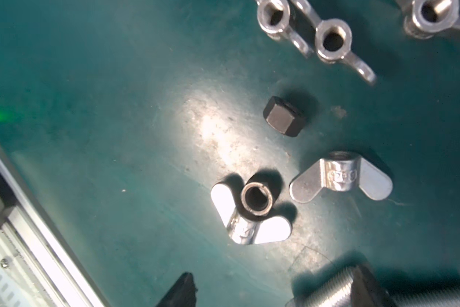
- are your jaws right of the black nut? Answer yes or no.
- No
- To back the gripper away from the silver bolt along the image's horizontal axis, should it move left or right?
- Left
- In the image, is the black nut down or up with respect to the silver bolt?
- Up
